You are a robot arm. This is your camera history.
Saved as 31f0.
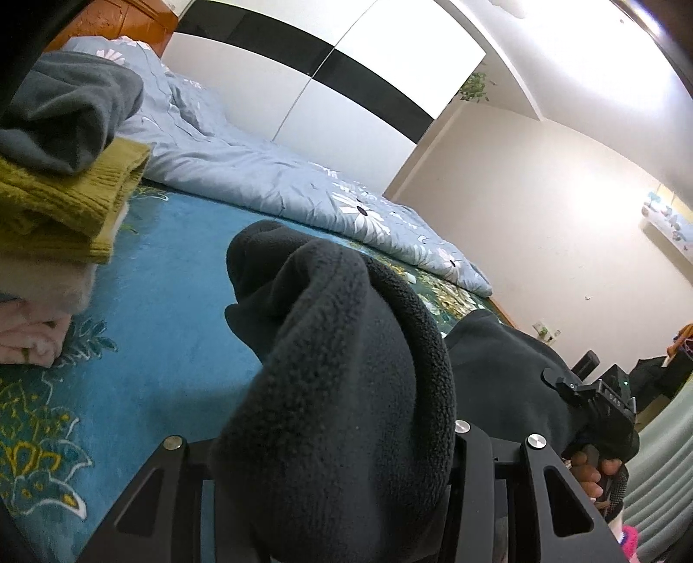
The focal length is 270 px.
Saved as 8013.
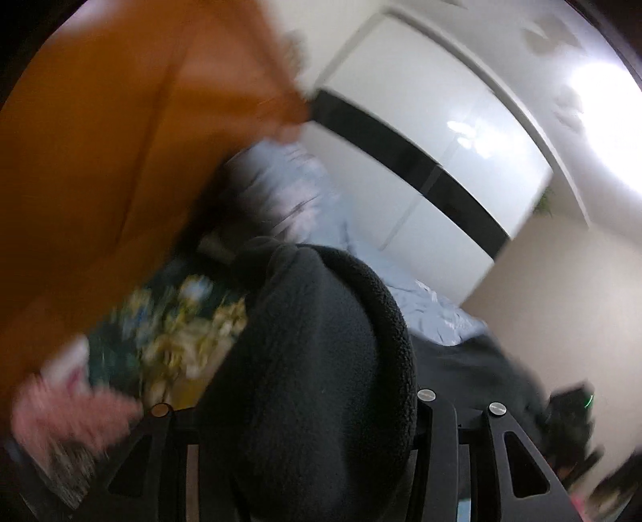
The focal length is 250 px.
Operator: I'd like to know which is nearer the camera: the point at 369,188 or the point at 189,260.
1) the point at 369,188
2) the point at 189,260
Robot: 2
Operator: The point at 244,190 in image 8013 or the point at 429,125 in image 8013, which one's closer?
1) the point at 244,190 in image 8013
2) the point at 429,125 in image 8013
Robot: 1
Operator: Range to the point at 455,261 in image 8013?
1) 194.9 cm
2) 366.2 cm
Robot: 1
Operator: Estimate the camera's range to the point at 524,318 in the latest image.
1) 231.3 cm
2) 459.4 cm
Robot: 1
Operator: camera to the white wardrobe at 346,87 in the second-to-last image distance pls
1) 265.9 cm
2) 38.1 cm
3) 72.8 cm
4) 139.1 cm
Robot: 4
